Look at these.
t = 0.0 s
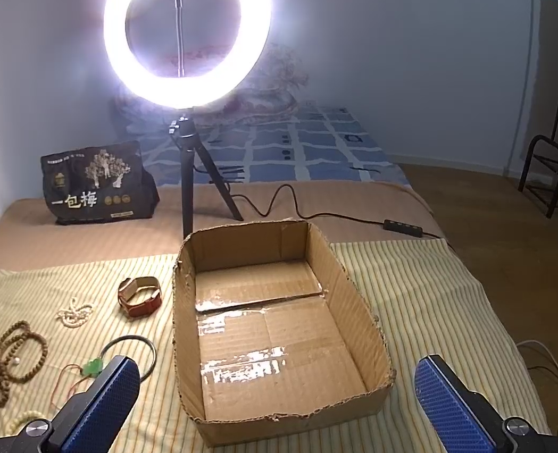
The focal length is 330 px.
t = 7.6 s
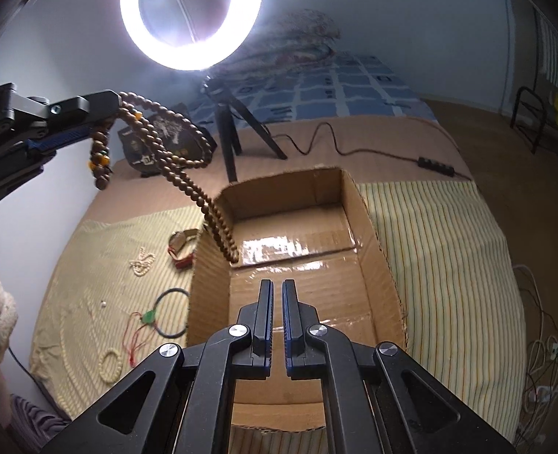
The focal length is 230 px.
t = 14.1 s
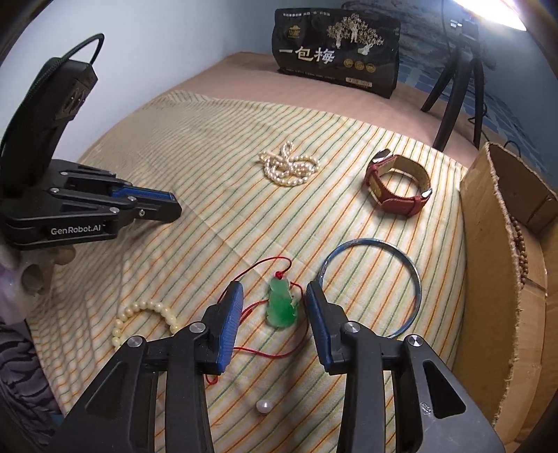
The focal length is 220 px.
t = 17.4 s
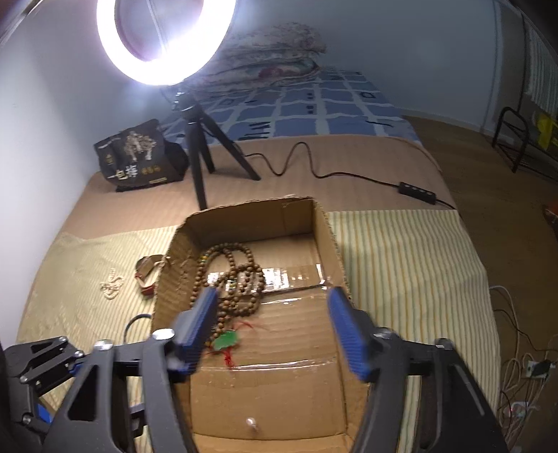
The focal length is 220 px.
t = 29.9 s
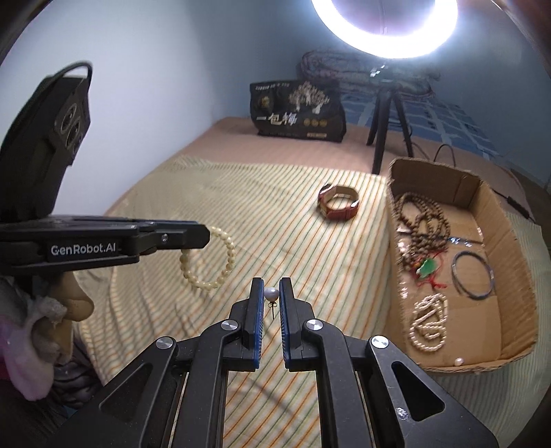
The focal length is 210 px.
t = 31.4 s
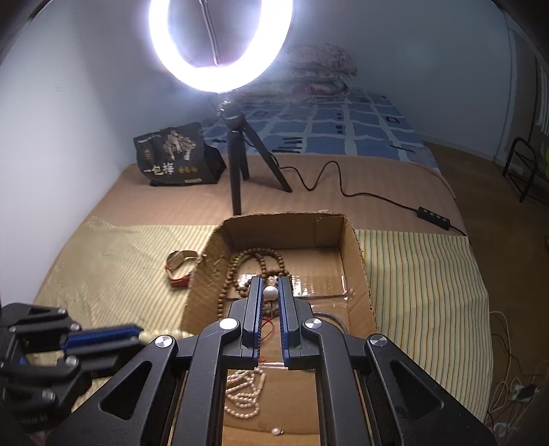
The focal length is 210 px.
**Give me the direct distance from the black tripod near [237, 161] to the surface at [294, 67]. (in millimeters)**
I'd say 782 millimeters.

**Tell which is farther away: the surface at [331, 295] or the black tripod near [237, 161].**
The black tripod near [237, 161] is further.

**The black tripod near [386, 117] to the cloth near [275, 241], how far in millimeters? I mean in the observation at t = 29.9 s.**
I'd say 281 millimeters.

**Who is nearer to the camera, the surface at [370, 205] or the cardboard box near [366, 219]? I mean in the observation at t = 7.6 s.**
The cardboard box near [366, 219] is closer.

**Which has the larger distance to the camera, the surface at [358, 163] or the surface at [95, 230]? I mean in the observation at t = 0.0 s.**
It's the surface at [358, 163].

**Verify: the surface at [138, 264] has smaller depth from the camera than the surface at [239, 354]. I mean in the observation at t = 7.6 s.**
nope

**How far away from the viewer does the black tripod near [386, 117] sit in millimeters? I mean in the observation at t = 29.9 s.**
Depth: 285 millimeters.

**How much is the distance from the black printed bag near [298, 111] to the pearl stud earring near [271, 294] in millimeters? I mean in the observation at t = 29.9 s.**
443 millimeters

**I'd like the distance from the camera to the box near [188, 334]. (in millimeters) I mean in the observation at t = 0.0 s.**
Its depth is about 295 millimeters.

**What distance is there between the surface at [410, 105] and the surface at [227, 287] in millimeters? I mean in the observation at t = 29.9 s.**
I'd say 1030 millimeters.

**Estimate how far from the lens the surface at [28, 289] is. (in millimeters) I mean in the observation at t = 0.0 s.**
Estimated at 389 millimeters.

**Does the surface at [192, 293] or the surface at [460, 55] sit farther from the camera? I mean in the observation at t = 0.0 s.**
I think the surface at [460, 55].

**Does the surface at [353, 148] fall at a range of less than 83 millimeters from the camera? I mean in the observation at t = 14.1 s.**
nope

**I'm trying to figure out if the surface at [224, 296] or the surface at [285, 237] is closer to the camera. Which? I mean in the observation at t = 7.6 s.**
I'd say the surface at [224, 296].

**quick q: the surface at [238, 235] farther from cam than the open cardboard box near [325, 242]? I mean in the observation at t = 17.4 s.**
yep

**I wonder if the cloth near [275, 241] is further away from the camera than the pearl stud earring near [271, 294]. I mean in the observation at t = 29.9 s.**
yep

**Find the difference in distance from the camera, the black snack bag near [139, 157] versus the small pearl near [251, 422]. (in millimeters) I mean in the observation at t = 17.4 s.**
Around 240 millimeters, I think.

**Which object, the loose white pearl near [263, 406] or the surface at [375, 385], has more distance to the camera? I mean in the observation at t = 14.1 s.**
The loose white pearl near [263, 406], I'd say.

